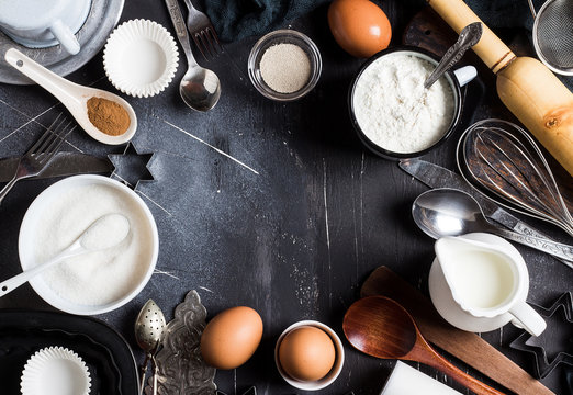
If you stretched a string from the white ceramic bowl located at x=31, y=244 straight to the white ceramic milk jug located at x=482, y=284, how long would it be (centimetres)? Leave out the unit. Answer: 38.3
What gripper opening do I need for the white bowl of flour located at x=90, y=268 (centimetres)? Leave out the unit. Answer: 11.9
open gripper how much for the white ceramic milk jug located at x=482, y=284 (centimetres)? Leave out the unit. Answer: 11.3
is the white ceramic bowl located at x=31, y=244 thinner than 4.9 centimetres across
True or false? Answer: False
